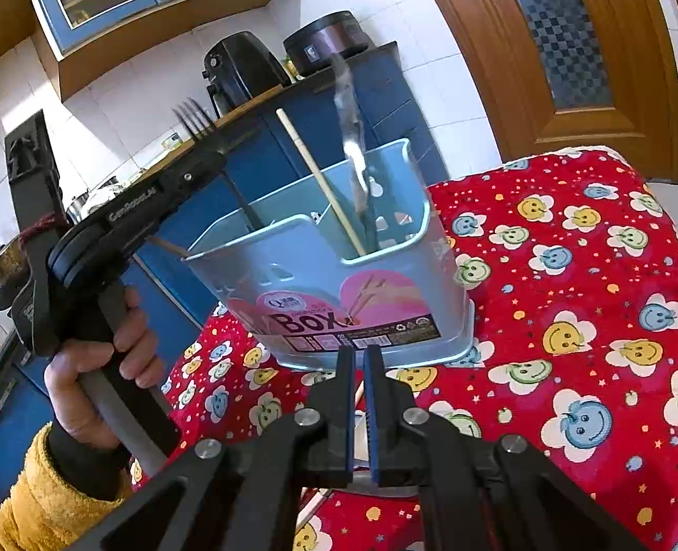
> Say how much deeper the spot at (x=250, y=370) sits than the spot at (x=213, y=284).
~61 mm.
> Work out how far the spot at (x=462, y=427) is from the camera's viewpoint.
~159 mm.
> Guess how far the spot at (x=402, y=322) is from the lens.
~200 mm.
> Is the camera more than 100 mm away from the spot at (x=448, y=372)?
Yep.
> Report the depth value at the spot at (x=301, y=438).
~72 mm.
> Taking depth into account, what's the distance between the spot at (x=402, y=322) and the spot at (x=448, y=372)?
~46 mm.
> Estimate depth: the spot at (x=617, y=352).
~131 mm.
> Estimate the real-world distance between the spot at (x=617, y=352) and the spot at (x=462, y=427).
~106 mm.
